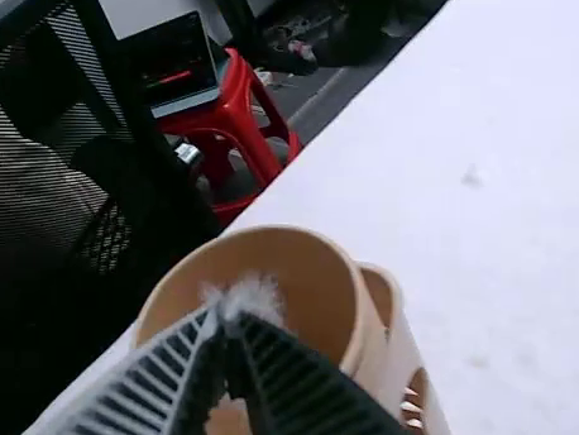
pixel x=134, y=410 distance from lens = 9.2 centimeters
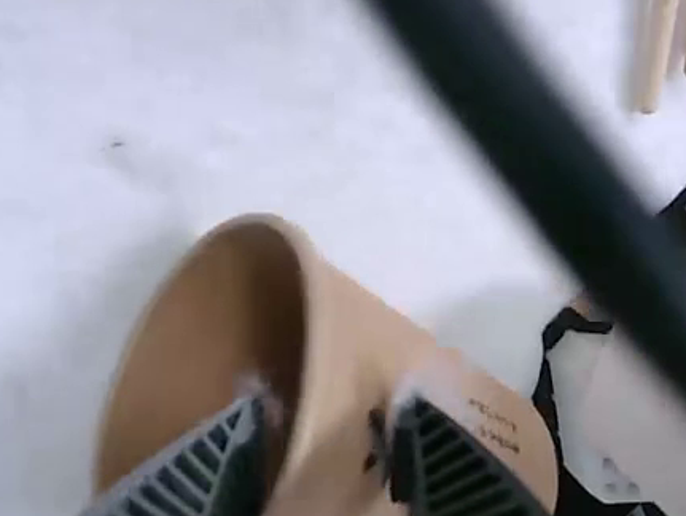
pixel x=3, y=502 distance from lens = 16.7 centimeters
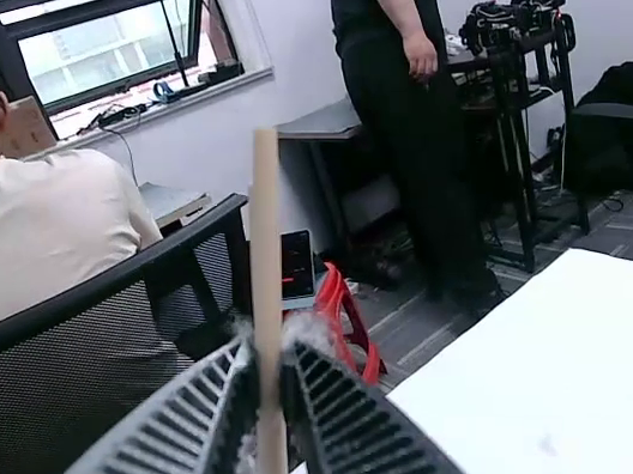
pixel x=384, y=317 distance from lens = 189.4 centimeters
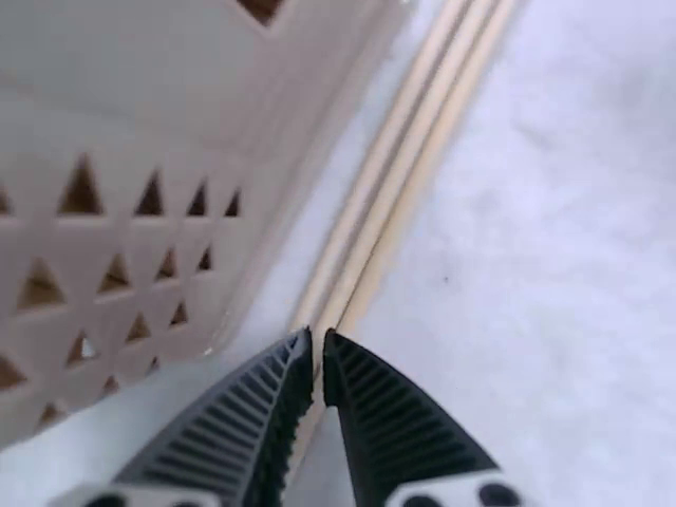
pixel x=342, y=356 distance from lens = 12.1 centimeters
